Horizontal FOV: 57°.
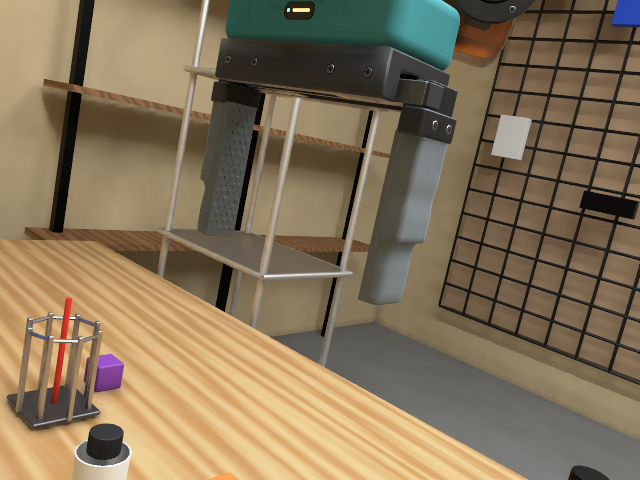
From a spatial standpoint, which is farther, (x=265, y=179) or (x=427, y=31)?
(x=265, y=179)

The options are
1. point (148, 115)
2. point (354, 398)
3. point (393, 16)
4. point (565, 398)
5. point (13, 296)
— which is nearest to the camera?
point (393, 16)

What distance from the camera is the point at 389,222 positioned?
0.243 metres

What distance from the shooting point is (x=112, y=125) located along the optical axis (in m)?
2.599

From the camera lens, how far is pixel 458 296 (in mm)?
3976

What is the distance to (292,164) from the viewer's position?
3.466 meters

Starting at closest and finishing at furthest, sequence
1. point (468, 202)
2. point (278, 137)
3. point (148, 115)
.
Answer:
point (148, 115)
point (278, 137)
point (468, 202)

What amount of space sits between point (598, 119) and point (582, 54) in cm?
40.9

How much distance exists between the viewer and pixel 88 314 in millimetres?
1407

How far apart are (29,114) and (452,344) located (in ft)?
9.809

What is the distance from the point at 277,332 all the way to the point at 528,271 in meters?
1.629

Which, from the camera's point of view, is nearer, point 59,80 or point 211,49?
point 59,80

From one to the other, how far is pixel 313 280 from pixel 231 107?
11.756 ft

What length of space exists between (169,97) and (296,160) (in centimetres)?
93.7

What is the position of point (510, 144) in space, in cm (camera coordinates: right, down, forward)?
(115.5, -57.9, 354.7)

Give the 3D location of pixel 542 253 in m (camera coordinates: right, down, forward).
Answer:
(1.370, 0.083, 3.601)

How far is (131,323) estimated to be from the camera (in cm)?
140.8

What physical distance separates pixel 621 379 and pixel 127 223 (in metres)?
2.852

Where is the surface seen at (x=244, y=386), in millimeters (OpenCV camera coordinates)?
(-154, 299, 1195)

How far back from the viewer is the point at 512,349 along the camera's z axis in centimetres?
380.0

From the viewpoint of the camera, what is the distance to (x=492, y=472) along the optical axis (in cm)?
105.7

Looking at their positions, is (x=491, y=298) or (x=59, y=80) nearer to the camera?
(x=59, y=80)

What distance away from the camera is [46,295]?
1.475 m
